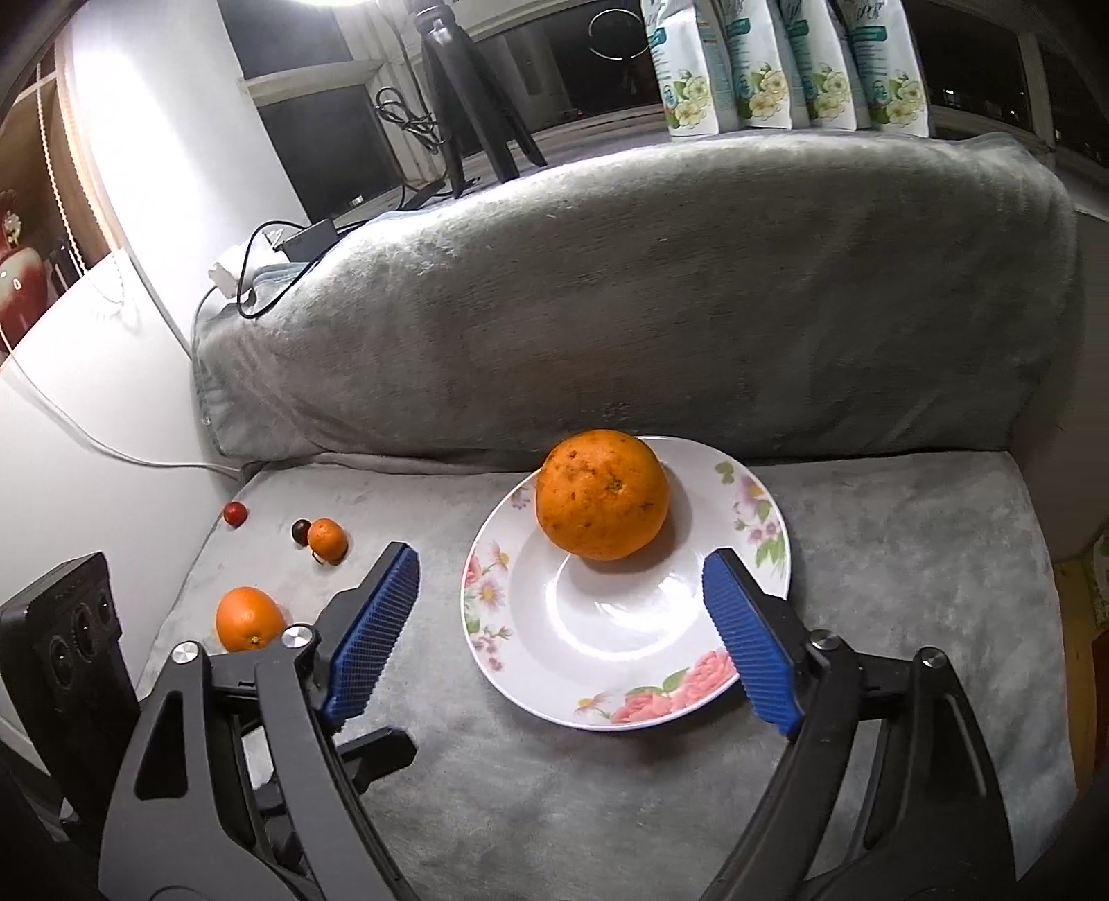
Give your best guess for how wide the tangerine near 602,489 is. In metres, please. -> roughly 0.072 metres
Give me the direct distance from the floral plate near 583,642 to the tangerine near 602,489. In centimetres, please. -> roughly 8.5 centimetres
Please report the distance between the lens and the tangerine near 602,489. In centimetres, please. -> roughly 21.2 centimetres
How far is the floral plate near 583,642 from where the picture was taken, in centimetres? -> roughly 21.2 centimetres
